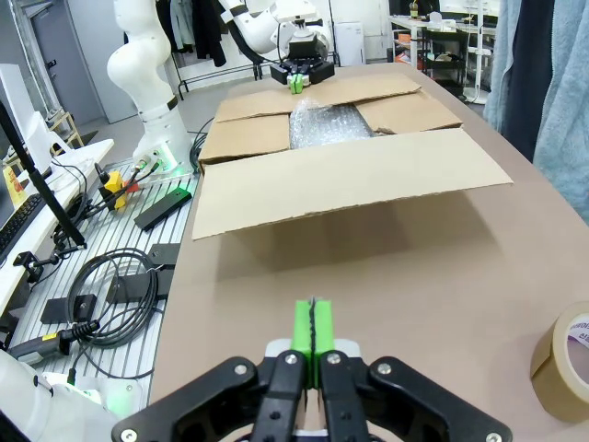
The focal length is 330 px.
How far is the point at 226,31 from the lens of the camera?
341.6 cm

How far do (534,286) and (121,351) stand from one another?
2.062 feet

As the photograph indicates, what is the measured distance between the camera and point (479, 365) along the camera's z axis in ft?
0.851

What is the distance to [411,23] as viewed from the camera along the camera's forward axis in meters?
2.565

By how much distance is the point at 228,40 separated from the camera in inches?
140.75

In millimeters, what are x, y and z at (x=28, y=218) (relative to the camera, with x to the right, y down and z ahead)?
(-788, -29, 748)

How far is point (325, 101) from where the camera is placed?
493 mm

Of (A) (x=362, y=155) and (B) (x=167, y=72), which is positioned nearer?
(A) (x=362, y=155)

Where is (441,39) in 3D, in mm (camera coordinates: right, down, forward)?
(1271, -1640, 2316)

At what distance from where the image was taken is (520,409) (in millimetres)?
214

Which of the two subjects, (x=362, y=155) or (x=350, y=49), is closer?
(x=362, y=155)

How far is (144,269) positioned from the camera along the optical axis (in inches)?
24.83

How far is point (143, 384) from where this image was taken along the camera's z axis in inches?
17.42

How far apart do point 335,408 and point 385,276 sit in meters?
0.291

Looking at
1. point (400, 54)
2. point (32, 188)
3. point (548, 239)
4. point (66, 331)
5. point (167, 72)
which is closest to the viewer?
point (548, 239)

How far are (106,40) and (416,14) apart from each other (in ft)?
12.232

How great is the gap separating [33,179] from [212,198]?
42.1 cm

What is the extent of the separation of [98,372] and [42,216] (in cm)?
57.1

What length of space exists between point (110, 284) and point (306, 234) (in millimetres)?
441

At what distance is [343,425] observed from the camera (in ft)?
0.250

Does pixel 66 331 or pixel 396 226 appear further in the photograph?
pixel 66 331

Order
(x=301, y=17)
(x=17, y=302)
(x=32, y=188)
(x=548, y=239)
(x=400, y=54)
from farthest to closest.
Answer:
1. (x=400, y=54)
2. (x=32, y=188)
3. (x=17, y=302)
4. (x=301, y=17)
5. (x=548, y=239)

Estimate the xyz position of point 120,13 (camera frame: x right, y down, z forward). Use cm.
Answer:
(-43.0, -53.0, 60.3)
